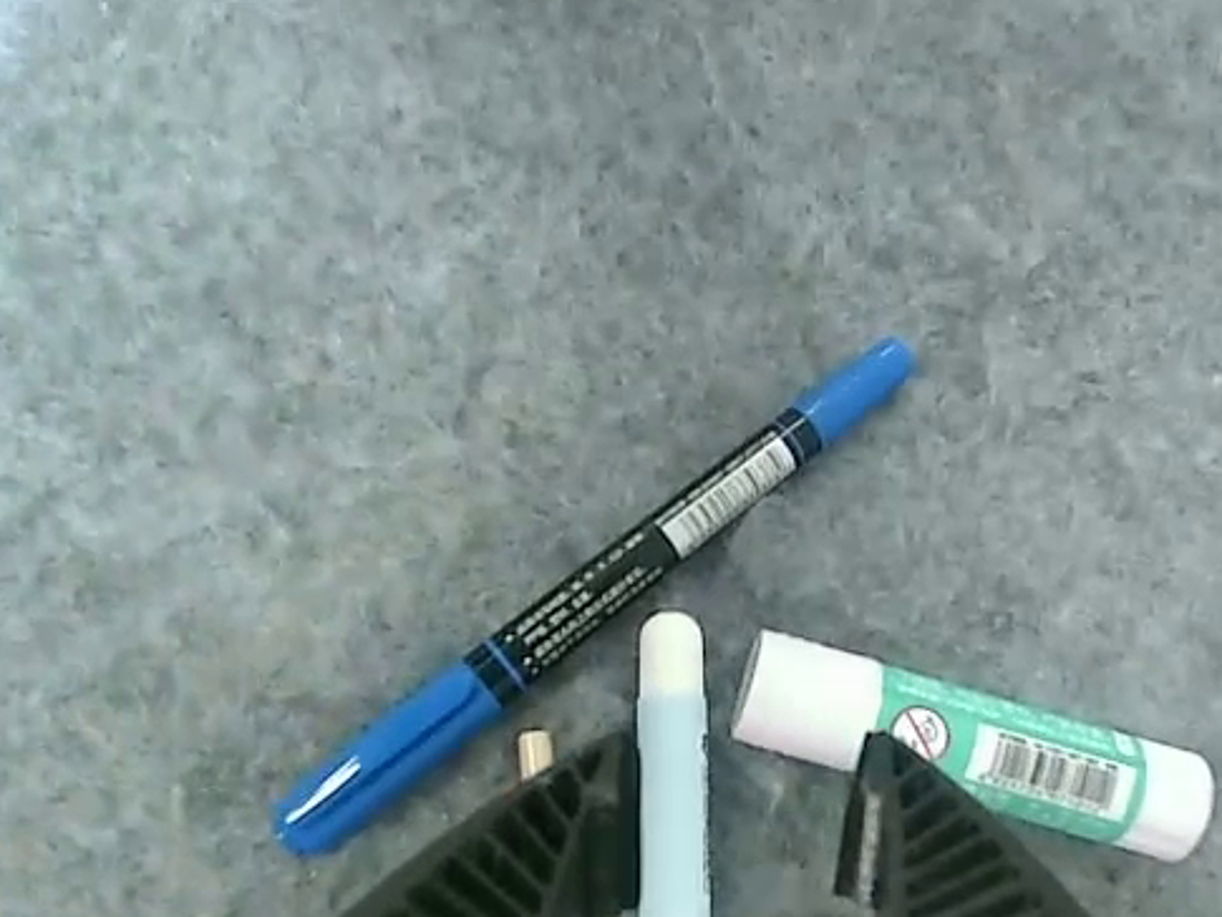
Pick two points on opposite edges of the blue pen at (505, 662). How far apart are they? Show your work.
Physical span ≈ 14.0 cm
Opposite edges: (282, 844), (901, 340)
Apparent span = √((901 − 282)² + (844 − 340)²) = 798 px
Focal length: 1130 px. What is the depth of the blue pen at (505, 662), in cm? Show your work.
Depth = focal length × physical span ÷ apparent span = 1130 × 14.0 ÷ 798 = 19.8 cm
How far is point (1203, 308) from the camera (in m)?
0.231
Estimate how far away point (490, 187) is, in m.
0.222
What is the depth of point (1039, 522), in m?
0.217
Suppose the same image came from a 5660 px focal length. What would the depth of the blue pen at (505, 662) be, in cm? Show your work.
Depth = focal length × physical span ÷ apparent span = 5660 × 14.0 ÷ 798 = 99.3 cm
